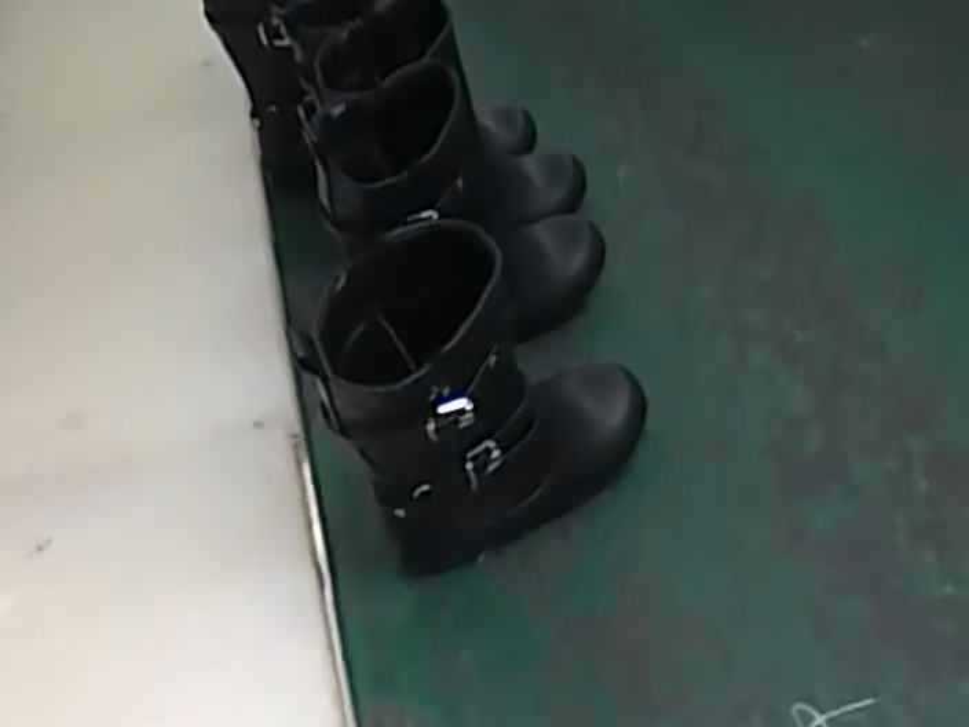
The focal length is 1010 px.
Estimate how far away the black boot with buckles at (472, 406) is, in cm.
49.4
